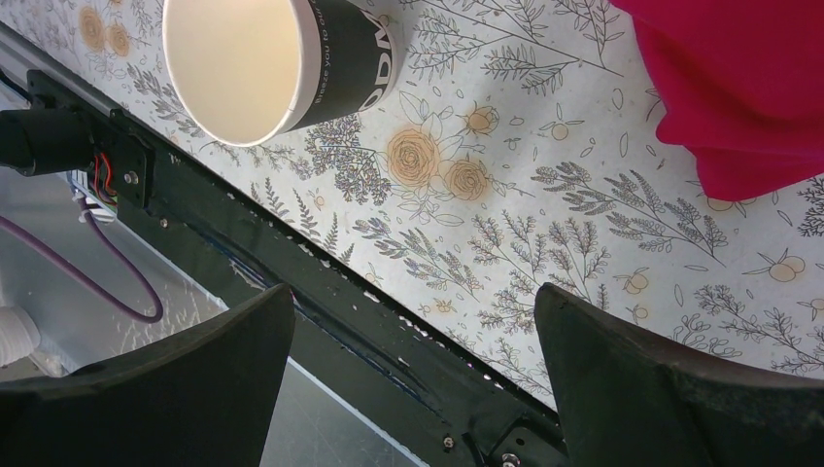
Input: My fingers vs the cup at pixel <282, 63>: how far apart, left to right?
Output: Left 5.9 centimetres.
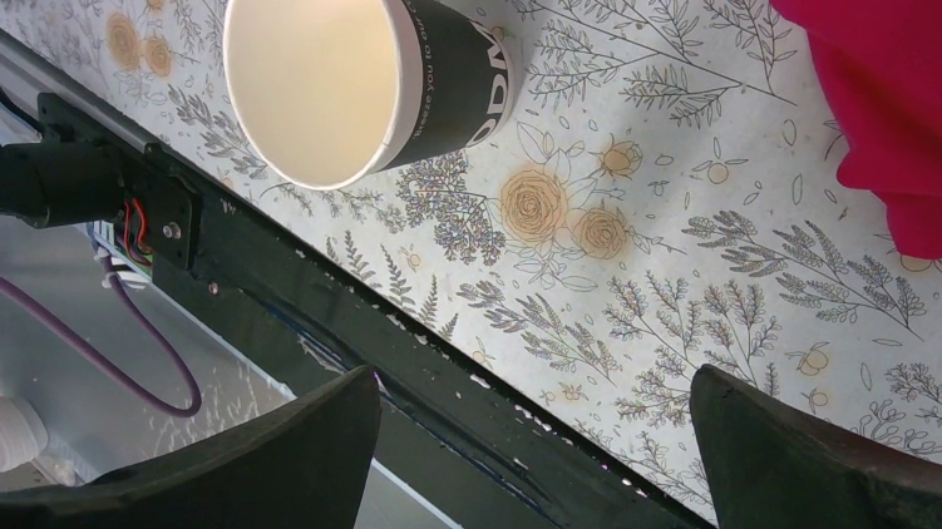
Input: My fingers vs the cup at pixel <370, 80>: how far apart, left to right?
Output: Left 5.9 centimetres.
